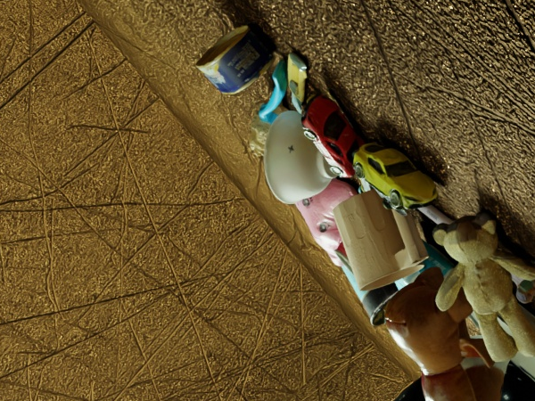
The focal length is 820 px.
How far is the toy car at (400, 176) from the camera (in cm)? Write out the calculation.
Opposite edges: (360, 146), (425, 205)
Actual span ≈ 8.9 cm
Span in pixels = sqrt((425 - 360)^2 + (205 - 146)^2) = 88 px
Distance from the camera = focal length * actual span / span in pixels = 820 * 8.9 / 88 = 82.9 cm
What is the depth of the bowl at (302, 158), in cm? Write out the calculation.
Opposite edges: (277, 115), (321, 192)
Actual span ≈ 11.0 cm
Span in pixels = sqrt((321 - 277)^2 + (192 - 115)^2) = 89 px
Distance from the camera = focal length * actual span / span in pixels = 820 * 11.0 / 89 = 101.3 cm
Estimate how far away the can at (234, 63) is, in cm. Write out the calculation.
Opposite edges: (210, 83), (263, 35)
Actual span ≈ 8.5 cm
Span in pixels = sqrt((263 - 210)^2 + (83 - 35)^2) = 72 px
Distance from the camera = focal length * actual span / span in pixels = 820 * 8.5 / 72 = 96.8 cm
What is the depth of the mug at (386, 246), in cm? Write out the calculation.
Opposite edges: (357, 194), (390, 284)
Actual span ≈ 11.4 cm
Span in pixels = sqrt((390 - 357)^2 + (284 - 194)^2) = 96 px
Distance from the camera = focal length * actual span / span in pixels = 820 * 11.4 / 96 = 97.4 cm
